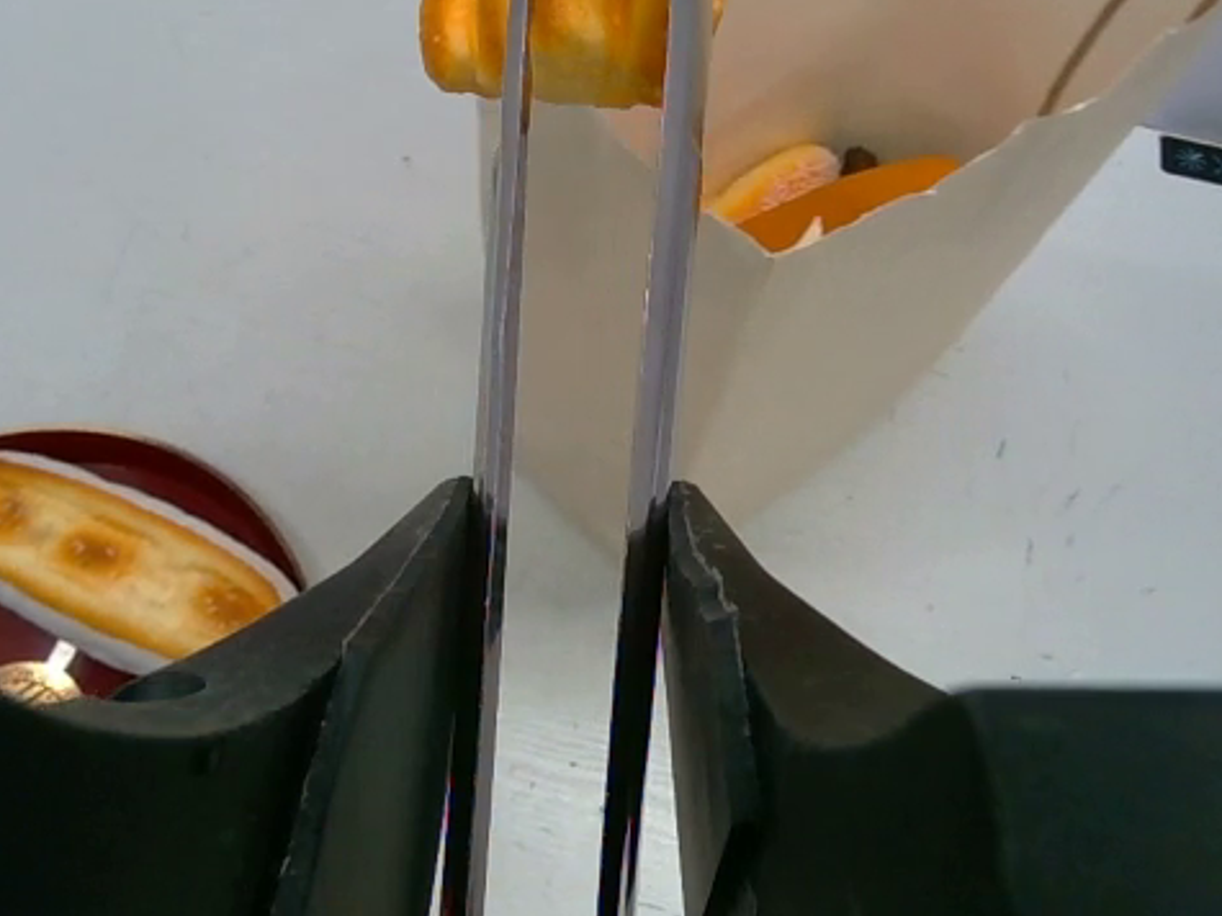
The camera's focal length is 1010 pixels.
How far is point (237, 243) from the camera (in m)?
0.604
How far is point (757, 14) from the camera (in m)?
0.438
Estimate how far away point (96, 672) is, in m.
0.479
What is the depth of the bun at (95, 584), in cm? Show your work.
Actual size ≈ 7.2 cm
Edge pixels: (69, 639), (141, 494)
Size in pixels = √((141 - 69)² + (639 - 494)²) = 162 px
Depth = focal length × actual size / size in pixels = 1010 × 7.2 / 162 = 44.9 cm
